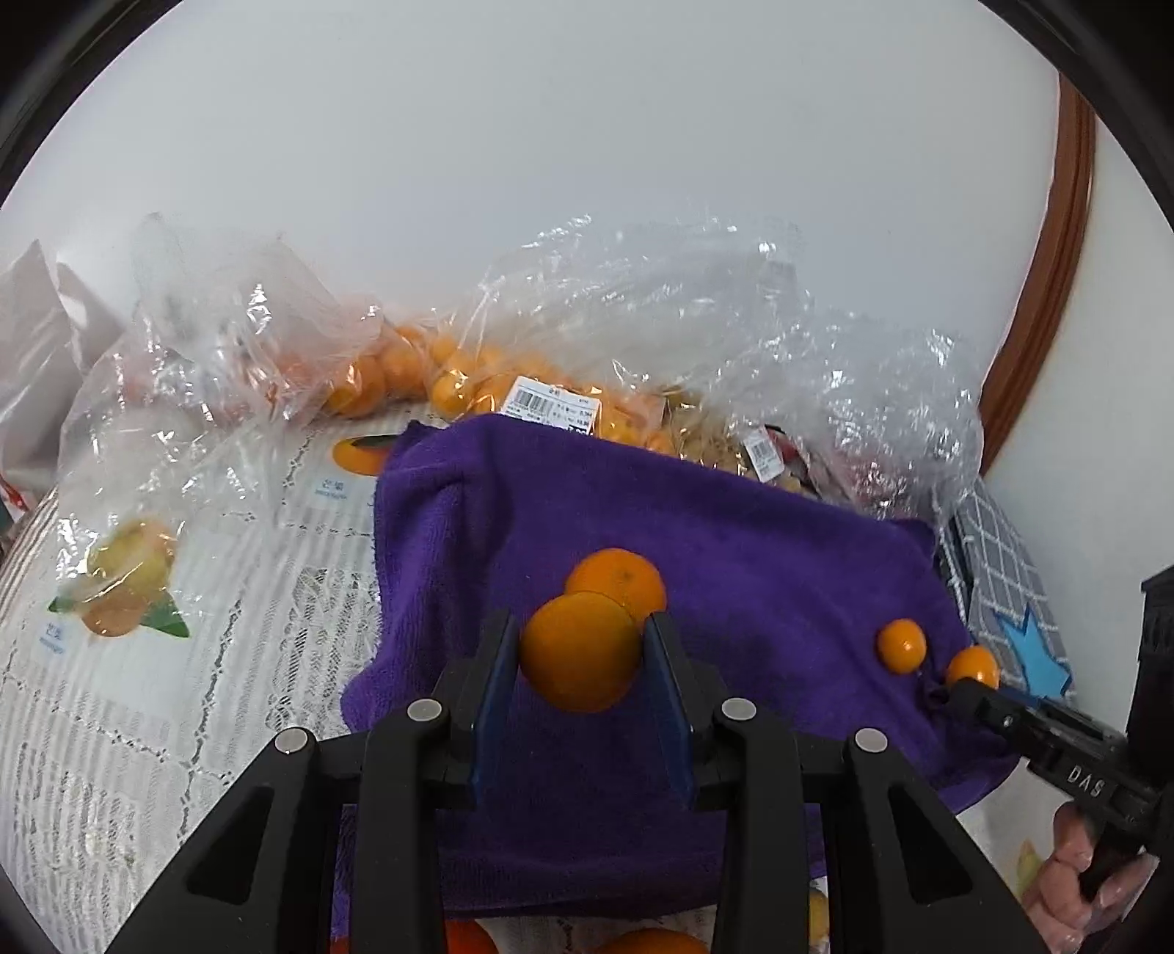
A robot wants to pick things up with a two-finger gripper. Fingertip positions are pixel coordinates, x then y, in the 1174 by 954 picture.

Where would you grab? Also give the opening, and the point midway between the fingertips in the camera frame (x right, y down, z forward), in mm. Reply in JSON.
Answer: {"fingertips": [[859, 614], [928, 689]], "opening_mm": 70, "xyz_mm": [191, 88, 214]}

